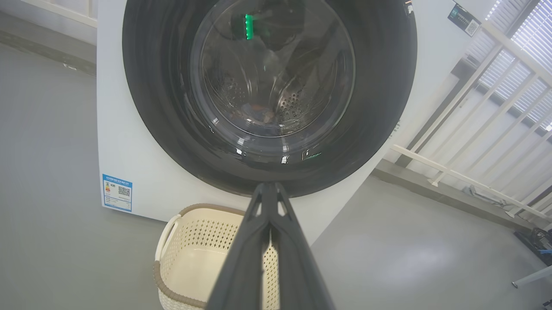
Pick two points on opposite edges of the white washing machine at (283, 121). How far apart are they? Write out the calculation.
Real size ≈ 63.6 cm
Edge pixels: (98, 121), (407, 121)
Apparent size = 407 - 98 = 309 px
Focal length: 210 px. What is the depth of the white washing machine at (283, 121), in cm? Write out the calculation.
Distance from the camera = focal length · real size / apparent size = 210 · 63.6 / 309 = 43.2 cm
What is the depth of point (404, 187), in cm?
159.2
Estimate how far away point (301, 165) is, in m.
0.468
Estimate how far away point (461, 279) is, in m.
0.946
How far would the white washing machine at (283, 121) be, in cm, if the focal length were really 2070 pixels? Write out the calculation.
Distance from the camera = focal length · real size / apparent size = 2070 · 63.6 / 309 = 426.1 cm
